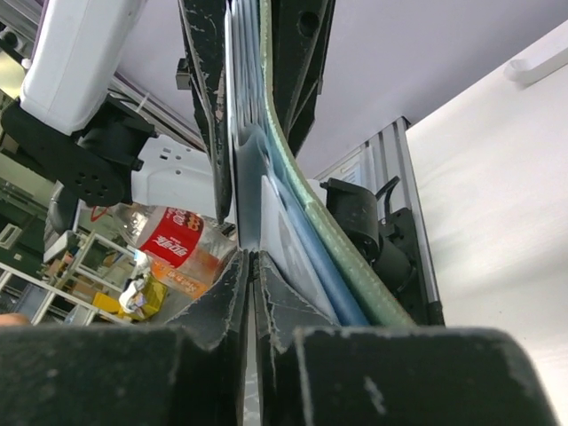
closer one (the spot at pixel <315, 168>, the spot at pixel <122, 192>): The spot at pixel <122, 192>
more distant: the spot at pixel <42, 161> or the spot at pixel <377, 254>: The spot at pixel <377, 254>
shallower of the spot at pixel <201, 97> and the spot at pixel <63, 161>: The spot at pixel <201, 97>
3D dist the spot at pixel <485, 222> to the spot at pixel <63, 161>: 438 mm
